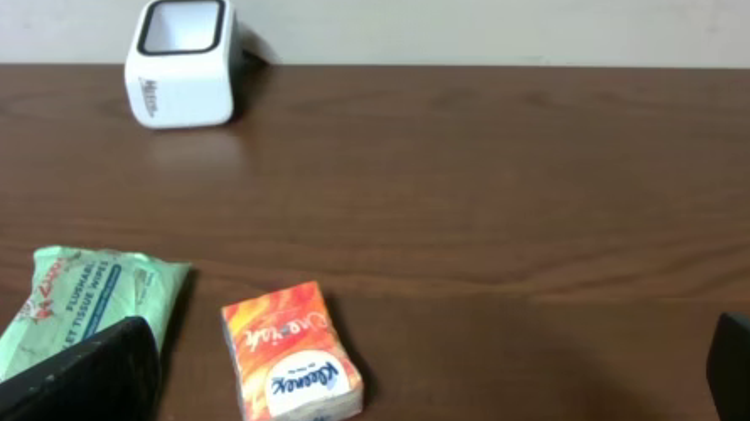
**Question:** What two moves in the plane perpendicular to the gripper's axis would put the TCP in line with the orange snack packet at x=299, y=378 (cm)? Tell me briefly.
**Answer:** Move 5.7 cm left and 11.4 cm down.

